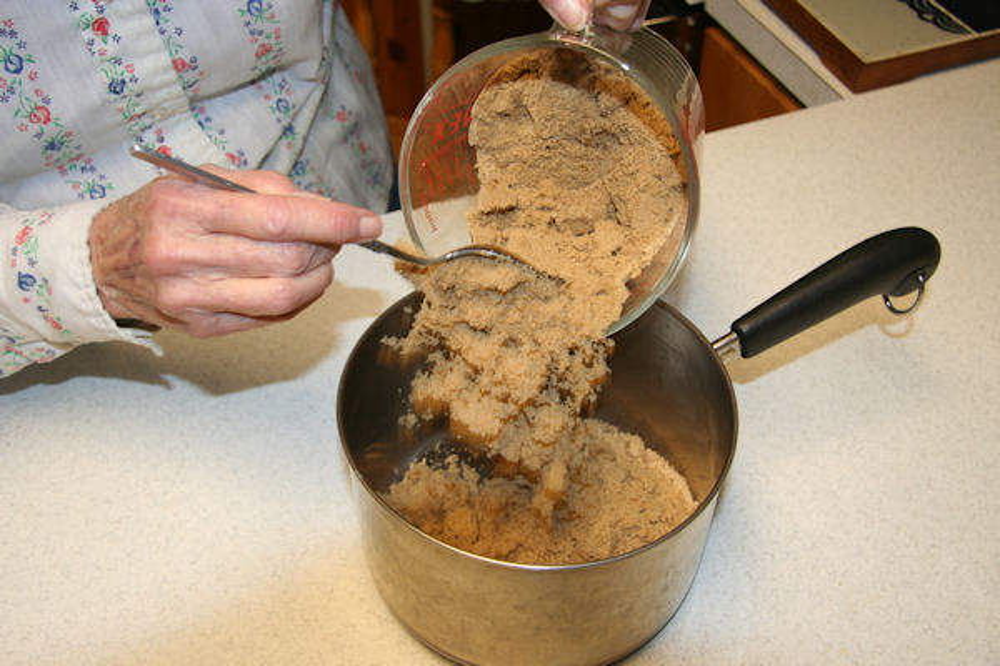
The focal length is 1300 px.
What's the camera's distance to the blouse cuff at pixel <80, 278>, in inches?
Approx. 21.2 in
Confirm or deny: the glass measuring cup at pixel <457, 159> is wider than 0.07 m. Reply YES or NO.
YES
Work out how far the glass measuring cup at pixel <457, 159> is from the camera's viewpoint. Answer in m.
Approx. 0.559 m
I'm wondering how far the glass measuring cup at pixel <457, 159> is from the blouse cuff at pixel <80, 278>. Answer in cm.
Approx. 16.5 cm
